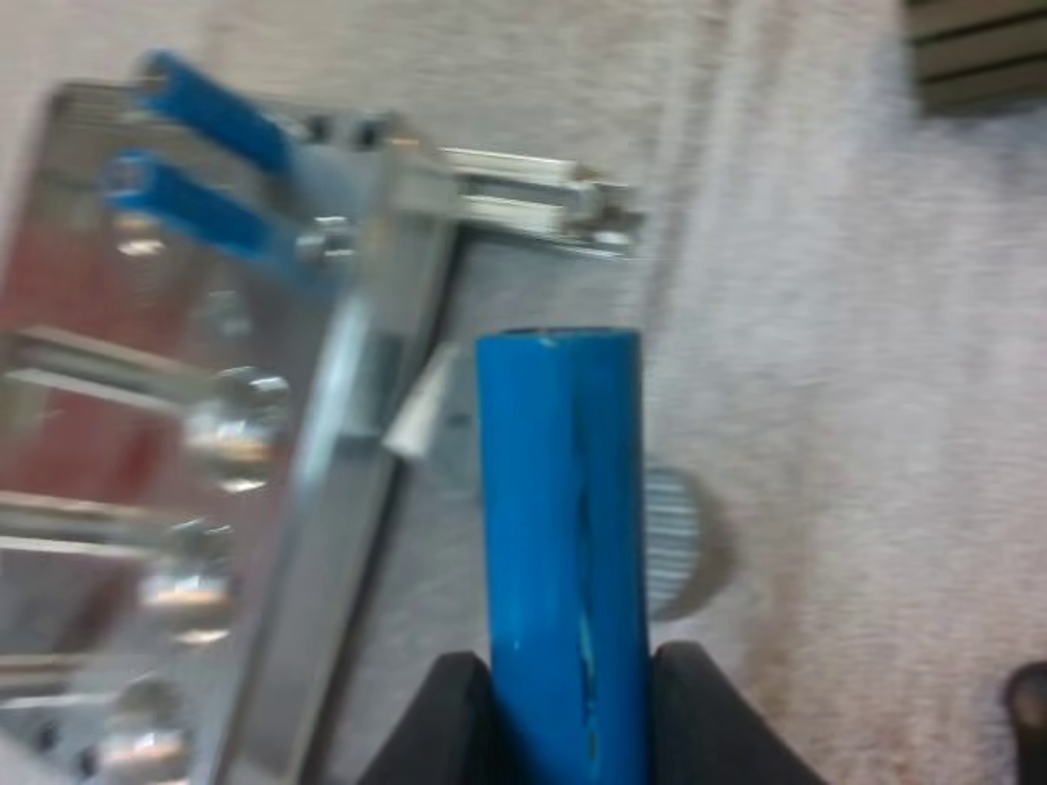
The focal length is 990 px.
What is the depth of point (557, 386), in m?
0.089
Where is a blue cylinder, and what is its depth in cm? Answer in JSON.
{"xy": [561, 440], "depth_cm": 8.9}
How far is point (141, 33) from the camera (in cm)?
46.6
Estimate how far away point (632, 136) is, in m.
0.331
